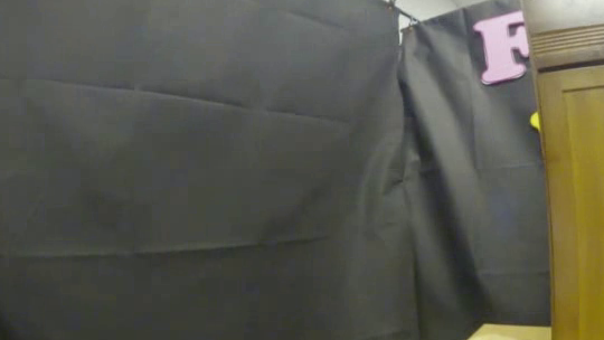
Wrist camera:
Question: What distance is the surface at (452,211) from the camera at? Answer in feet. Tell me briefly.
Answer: Around 4.1 ft.

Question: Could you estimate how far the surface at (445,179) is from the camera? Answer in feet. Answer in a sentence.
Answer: That's 4.2 ft.

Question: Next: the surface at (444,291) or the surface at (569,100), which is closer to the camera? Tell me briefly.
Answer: The surface at (569,100), by the look of it.

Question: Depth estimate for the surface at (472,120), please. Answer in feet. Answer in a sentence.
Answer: The camera is 4.0 ft from the surface at (472,120).

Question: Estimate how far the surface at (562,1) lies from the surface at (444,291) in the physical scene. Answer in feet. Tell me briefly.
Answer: Around 4.2 ft.

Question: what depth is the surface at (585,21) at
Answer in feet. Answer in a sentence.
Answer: The depth is 1.0 ft.

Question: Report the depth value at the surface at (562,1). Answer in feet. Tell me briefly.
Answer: 1.1 ft or so.

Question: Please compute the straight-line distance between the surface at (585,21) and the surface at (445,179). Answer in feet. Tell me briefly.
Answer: Somewhere around 3.4 ft.

